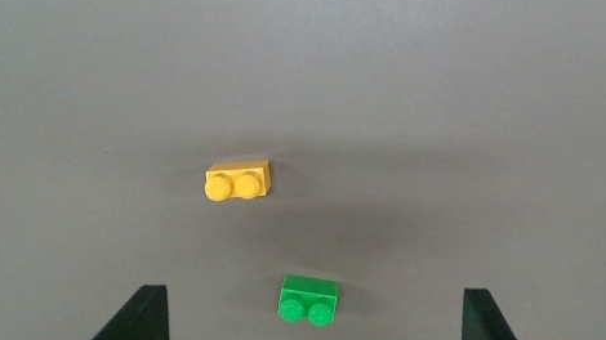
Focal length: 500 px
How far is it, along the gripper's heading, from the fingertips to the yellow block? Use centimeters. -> 36.1 cm
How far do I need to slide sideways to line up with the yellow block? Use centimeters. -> 11.6 cm to the left
